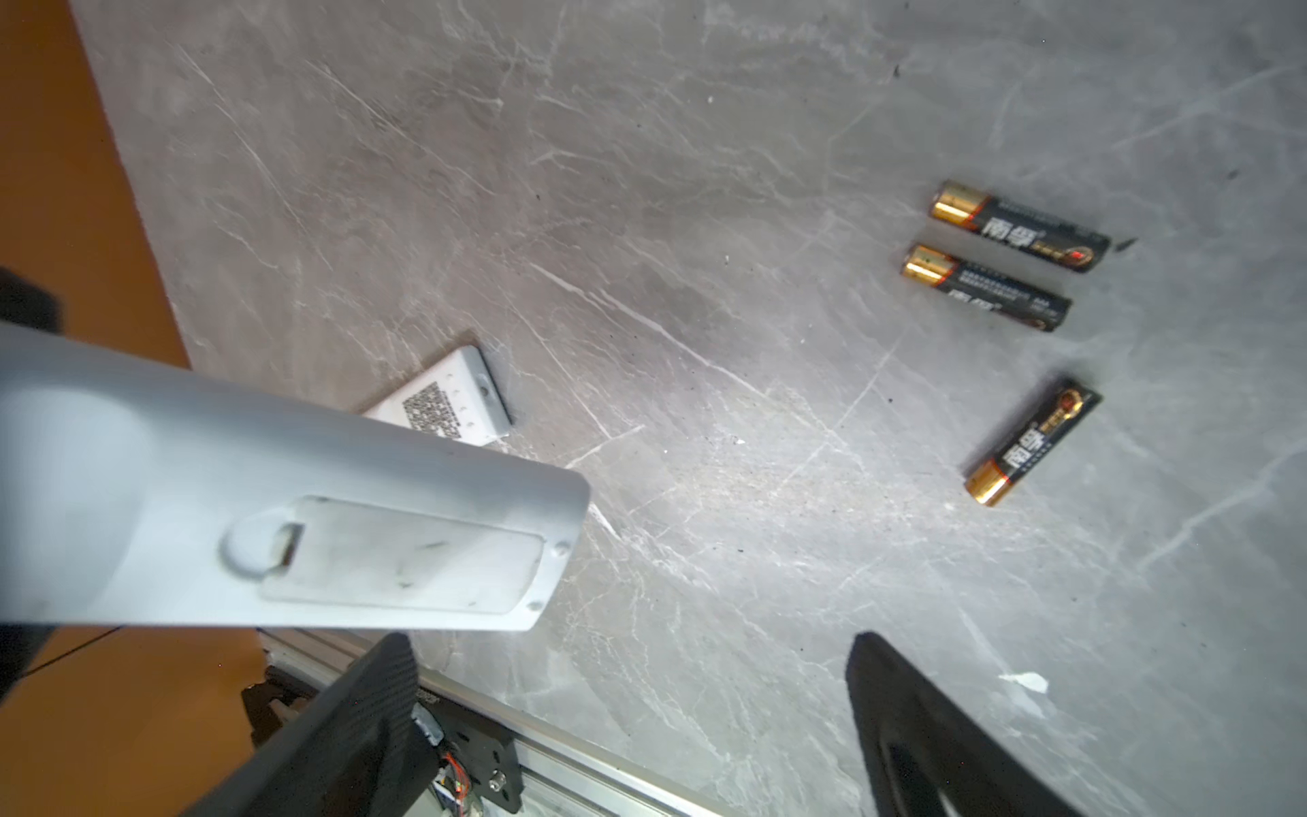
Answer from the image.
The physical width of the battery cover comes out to 2.4 cm.
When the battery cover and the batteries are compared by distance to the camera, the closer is the battery cover.
